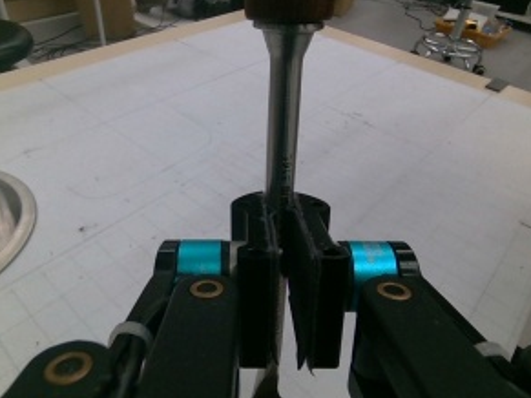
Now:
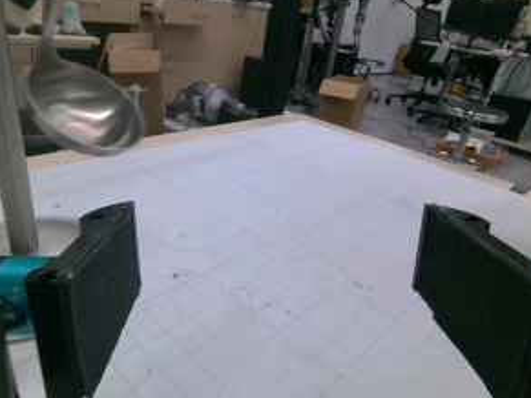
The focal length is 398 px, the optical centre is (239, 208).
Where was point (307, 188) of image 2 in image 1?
[249, 107]
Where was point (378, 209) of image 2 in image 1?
[325, 126]
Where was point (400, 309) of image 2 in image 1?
hidden
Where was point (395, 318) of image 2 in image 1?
hidden
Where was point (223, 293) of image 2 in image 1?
[131, 245]
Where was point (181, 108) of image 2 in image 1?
[153, 0]
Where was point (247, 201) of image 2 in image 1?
[177, 129]
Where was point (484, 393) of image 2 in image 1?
hidden
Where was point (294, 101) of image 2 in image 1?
out of view
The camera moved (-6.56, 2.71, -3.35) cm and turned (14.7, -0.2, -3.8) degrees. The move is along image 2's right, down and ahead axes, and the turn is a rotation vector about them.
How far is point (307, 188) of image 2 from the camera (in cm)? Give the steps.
Same point in image 1: (249, 107)
Lens distortion: small
Without the rotation = (249, 107) rotated by (-14.7, 0.2, 3.8) degrees = (253, 212)
Parallax in x = 253 - 307 = -54 px
Pixels from centre = 253 - 239 = 14 px
Depth = (focal length × move right - pixels from centre × move ahead) / parallax = (398 × (-6.56) - 14 × (-3.35)) / (-54) = (-2610.88 - (-46.9)) / (-54) = -2563.98 / (-54) = 47.5 cm
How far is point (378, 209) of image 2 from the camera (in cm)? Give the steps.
Same point in image 1: (325, 126)
Lens distortion: small
Without the rotation = (325, 126) rotated by (-14.7, 0.2, 3.8) degrees = (327, 235)
Parallax in x = 327 - 378 = -51 px
Pixels from centre = 327 - 239 = 88 px
Depth = (focal length × move right - pixels from centre × move ahead) / parallax = (398 × (-6.56) - 88 × (-3.35)) / (-51) = (-2610.88 - (-294.8)) / (-51) = -2316.08 / (-51) = 45.4 cm
